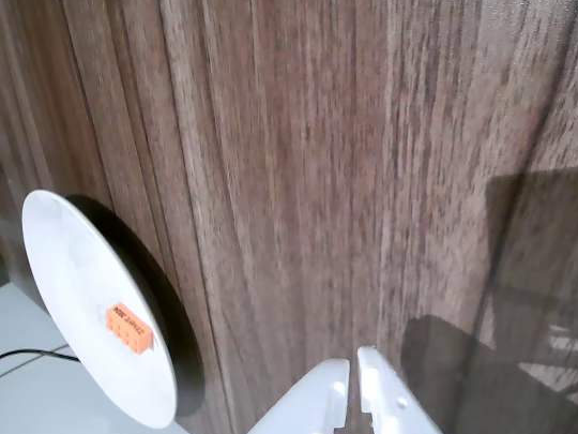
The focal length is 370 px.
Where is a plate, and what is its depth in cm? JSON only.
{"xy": [81, 277], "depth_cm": 31.1}
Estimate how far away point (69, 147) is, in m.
0.26
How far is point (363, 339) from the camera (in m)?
0.15
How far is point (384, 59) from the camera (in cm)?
10.7
